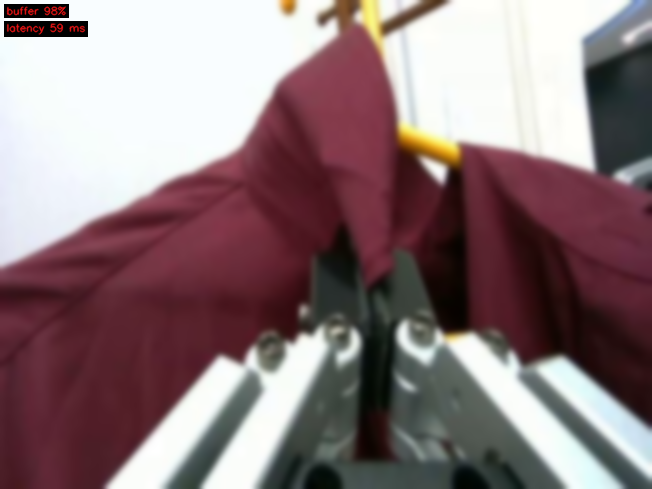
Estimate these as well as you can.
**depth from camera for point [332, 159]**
Maybe 12.7 cm.

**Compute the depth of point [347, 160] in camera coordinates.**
I'd say 12.6 cm.

